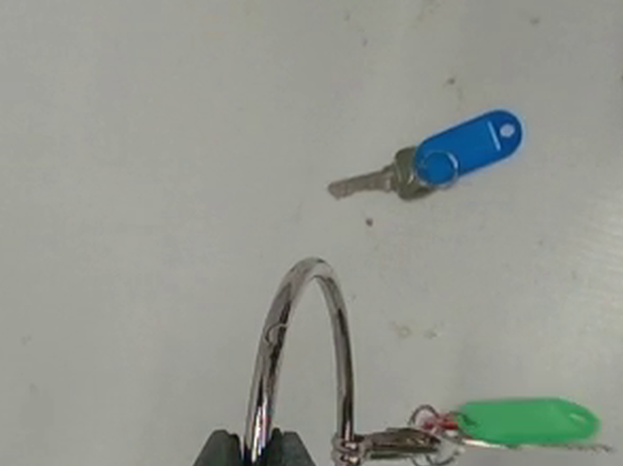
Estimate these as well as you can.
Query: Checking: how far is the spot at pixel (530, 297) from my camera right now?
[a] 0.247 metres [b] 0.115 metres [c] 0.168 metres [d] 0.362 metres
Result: d
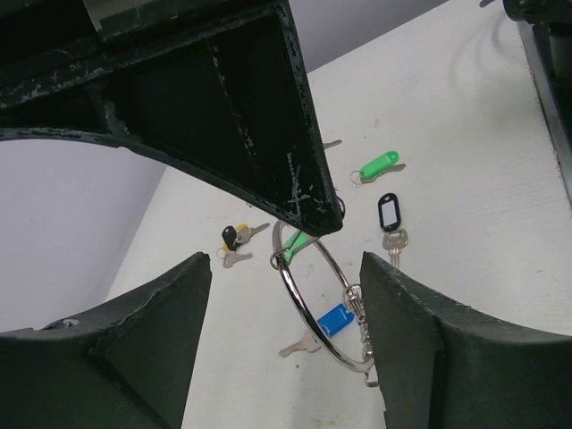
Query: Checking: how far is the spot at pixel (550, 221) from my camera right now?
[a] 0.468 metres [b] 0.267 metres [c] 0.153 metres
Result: b
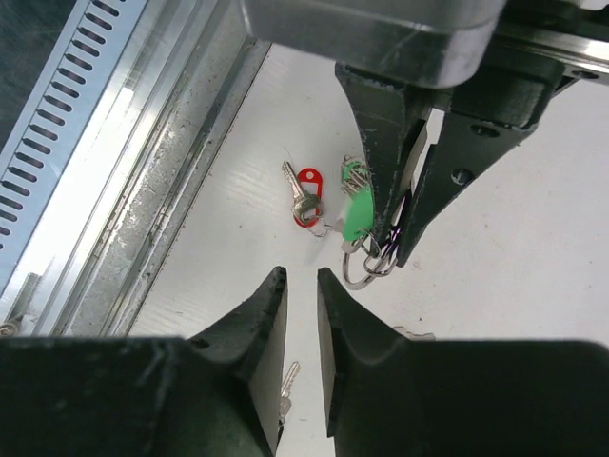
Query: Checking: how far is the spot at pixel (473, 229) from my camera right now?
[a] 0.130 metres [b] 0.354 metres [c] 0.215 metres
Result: b
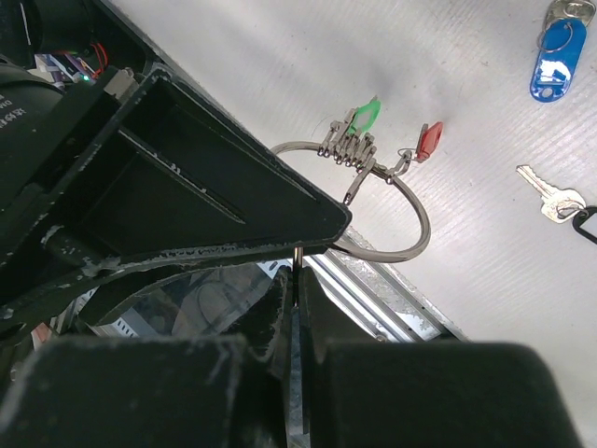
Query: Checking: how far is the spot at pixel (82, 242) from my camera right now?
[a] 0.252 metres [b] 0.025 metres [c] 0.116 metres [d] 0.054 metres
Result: c
